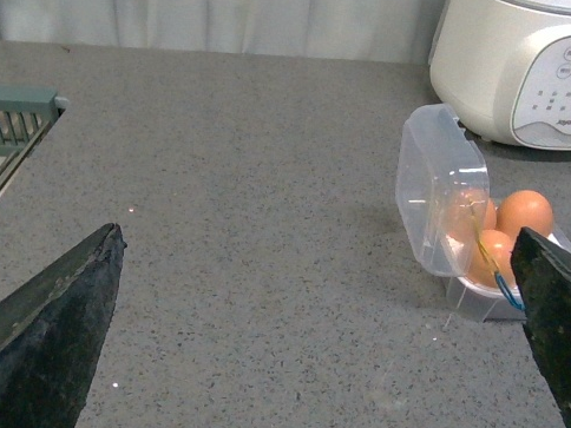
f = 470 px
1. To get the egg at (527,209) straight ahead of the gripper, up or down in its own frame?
down
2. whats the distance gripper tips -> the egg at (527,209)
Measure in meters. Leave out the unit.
0.330
